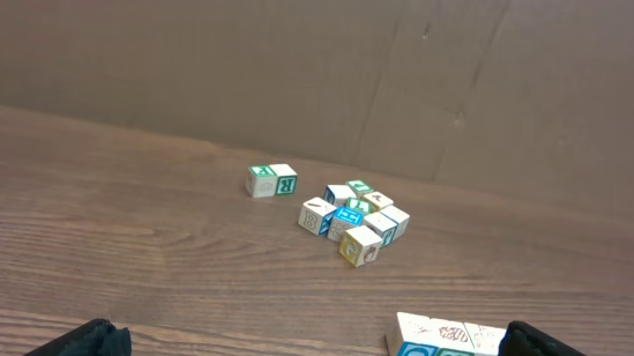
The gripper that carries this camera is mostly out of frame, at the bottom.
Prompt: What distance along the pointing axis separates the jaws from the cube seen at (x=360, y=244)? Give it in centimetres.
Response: 26.5 cm.

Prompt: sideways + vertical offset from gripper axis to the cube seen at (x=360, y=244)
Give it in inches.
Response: 2.4 in to the right; 5.2 in down.

